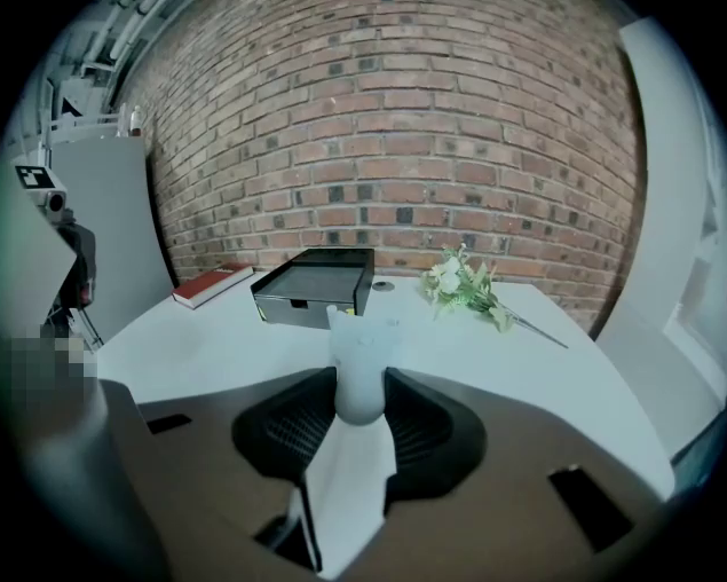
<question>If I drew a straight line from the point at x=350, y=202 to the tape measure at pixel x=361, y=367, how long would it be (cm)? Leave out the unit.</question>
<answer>42.4</answer>
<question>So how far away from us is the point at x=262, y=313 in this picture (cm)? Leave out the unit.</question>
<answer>30.8</answer>
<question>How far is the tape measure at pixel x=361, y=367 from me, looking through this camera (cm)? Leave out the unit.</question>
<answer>10.3</answer>
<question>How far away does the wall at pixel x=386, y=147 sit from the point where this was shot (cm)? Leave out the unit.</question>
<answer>33.9</answer>
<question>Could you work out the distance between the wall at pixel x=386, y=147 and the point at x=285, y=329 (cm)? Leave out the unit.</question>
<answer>46.3</answer>
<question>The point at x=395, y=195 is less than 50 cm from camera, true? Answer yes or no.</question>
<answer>yes</answer>
